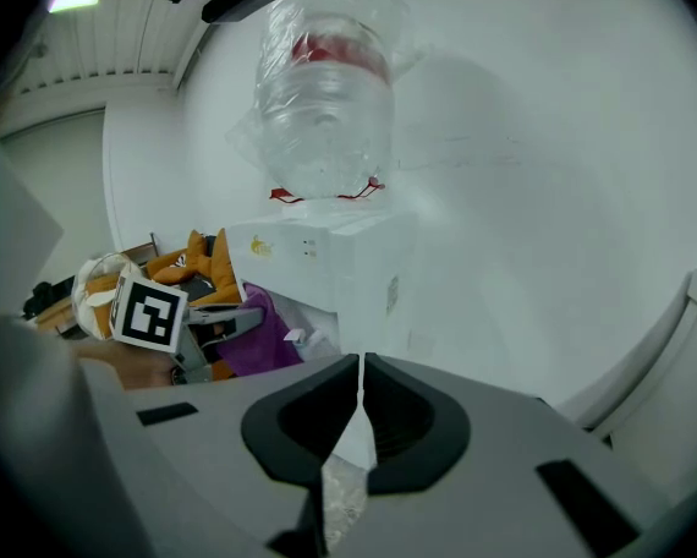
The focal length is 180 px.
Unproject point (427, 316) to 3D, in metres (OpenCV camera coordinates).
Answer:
(0.255, 0.125, 0.566)

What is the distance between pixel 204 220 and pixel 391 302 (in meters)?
2.048

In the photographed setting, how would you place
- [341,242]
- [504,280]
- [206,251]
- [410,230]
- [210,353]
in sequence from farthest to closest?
[206,251] > [504,280] > [410,230] > [210,353] > [341,242]

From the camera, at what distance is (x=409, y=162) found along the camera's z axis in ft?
1.405

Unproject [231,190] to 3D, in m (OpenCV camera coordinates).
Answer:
(-0.797, -0.577, 1.072)

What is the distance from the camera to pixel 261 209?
0.932 metres

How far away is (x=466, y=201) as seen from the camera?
38.7cm

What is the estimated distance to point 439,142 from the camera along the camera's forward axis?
0.366m

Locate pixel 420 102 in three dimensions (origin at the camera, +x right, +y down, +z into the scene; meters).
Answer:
(0.179, -0.470, 0.345)

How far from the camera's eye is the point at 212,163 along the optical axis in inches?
46.24

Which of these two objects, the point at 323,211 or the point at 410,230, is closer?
the point at 323,211

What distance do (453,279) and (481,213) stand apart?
19.8 centimetres

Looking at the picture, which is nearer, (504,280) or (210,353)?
(210,353)

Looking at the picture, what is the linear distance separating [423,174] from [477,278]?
1.056 ft

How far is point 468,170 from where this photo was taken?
355mm

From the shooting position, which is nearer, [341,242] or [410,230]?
[341,242]

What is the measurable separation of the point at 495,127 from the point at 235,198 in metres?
1.369

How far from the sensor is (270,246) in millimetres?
246

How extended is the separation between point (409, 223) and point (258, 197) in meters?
0.907

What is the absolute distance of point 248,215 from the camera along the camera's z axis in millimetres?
1027

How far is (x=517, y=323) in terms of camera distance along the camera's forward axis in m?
0.406

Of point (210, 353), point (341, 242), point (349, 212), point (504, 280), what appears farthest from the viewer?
point (504, 280)

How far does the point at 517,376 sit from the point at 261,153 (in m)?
0.919
